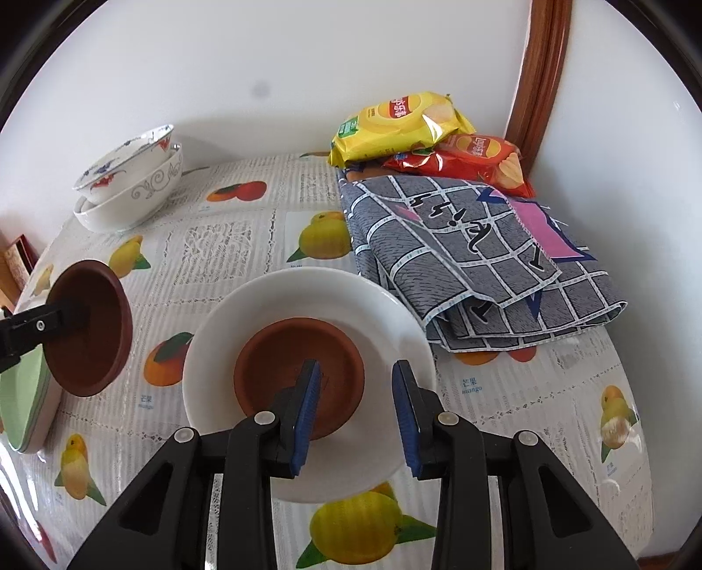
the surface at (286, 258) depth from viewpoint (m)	0.242
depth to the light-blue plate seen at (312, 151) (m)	no light-blue plate visible
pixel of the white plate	(307, 307)
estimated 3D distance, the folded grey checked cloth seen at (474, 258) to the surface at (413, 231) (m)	0.066
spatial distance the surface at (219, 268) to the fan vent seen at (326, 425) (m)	not in view
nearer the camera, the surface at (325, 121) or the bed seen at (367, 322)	not in frame
